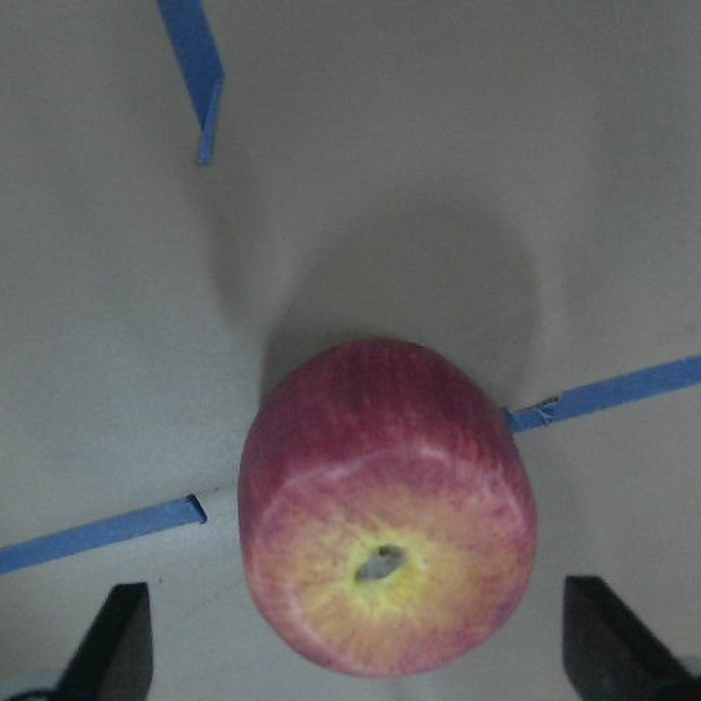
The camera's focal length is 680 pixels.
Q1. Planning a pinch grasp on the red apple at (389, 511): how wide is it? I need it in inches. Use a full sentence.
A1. The red apple at (389, 511) is approximately 2.6 in in width.

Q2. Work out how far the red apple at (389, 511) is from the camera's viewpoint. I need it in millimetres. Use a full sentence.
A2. The camera sees the red apple at (389, 511) at a depth of 142 mm.

